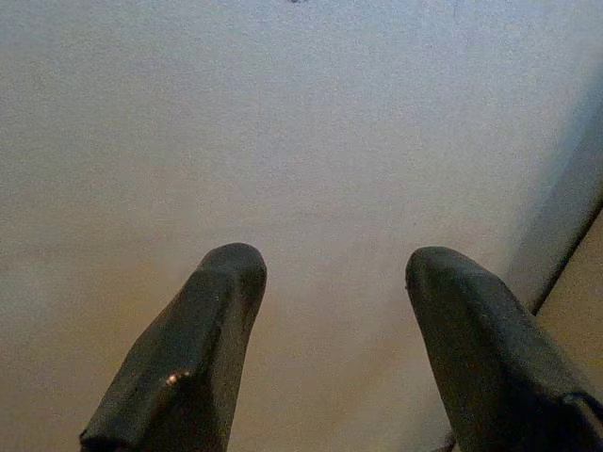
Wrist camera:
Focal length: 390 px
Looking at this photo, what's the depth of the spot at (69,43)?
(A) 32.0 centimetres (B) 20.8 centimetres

(B) 20.8 centimetres

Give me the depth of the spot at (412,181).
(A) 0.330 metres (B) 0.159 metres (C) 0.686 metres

(A) 0.330 metres

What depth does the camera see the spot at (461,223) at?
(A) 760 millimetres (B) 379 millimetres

(B) 379 millimetres

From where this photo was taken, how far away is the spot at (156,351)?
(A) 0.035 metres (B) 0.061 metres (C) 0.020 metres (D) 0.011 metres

(B) 0.061 metres

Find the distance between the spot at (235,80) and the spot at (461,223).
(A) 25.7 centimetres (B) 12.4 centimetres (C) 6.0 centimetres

(A) 25.7 centimetres

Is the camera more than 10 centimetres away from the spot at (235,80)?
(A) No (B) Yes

(B) Yes

